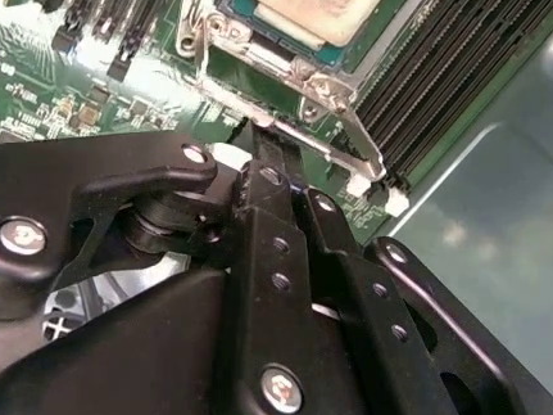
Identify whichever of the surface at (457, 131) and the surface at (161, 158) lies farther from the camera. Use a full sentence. Depth comparison of the surface at (457, 131) and the surface at (161, 158): the farther is the surface at (457, 131).
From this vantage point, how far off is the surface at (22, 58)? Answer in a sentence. The distance between the camera and the surface at (22, 58) comes out to 18.0 cm.
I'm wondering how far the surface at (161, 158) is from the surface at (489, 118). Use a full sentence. The distance of the surface at (489, 118) from the surface at (161, 158) is about 15.7 cm.
